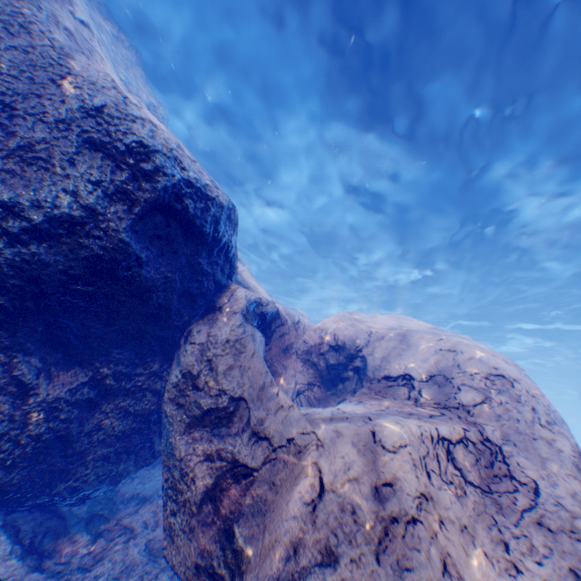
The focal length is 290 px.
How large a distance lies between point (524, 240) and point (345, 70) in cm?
1035

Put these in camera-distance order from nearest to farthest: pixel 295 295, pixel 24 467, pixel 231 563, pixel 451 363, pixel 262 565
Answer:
1. pixel 262 565
2. pixel 231 563
3. pixel 24 467
4. pixel 451 363
5. pixel 295 295

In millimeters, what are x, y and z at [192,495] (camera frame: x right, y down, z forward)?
(-1195, 2483, 3523)

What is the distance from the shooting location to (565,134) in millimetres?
8250

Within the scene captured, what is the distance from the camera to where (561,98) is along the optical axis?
295 inches

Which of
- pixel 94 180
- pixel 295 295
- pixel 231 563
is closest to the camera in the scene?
pixel 231 563

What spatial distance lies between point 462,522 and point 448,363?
2.45 meters

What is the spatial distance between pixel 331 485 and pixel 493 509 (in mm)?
1780

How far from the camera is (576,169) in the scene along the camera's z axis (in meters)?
9.09

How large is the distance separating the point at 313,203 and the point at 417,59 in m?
6.72

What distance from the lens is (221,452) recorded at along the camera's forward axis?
3748 millimetres

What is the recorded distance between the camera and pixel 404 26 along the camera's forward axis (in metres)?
6.91

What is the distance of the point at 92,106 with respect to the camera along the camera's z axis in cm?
344

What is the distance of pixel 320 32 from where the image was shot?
740 cm

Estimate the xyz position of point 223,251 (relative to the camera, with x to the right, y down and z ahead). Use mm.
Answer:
(-1128, -667, 4910)

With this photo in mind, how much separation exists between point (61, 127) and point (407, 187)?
36.0 feet

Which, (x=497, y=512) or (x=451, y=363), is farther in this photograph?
(x=451, y=363)

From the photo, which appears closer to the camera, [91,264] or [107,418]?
[91,264]

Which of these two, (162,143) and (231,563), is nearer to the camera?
(231,563)

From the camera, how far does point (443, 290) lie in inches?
715

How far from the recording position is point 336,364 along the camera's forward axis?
245 inches

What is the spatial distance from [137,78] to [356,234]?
10688 mm

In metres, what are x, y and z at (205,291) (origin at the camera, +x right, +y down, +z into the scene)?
(-1.41, 0.02, 4.82)
